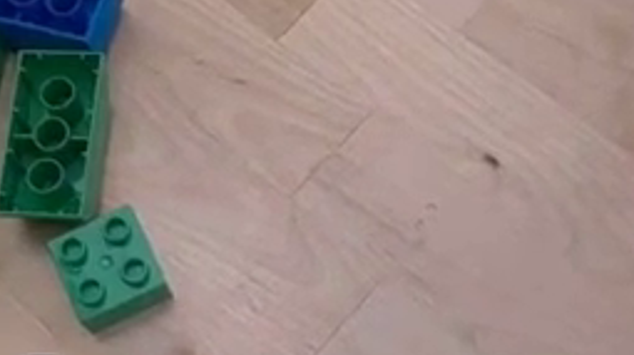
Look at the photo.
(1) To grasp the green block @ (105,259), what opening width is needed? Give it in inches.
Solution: 1.2 inches
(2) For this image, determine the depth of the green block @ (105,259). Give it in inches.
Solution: 10.7 inches
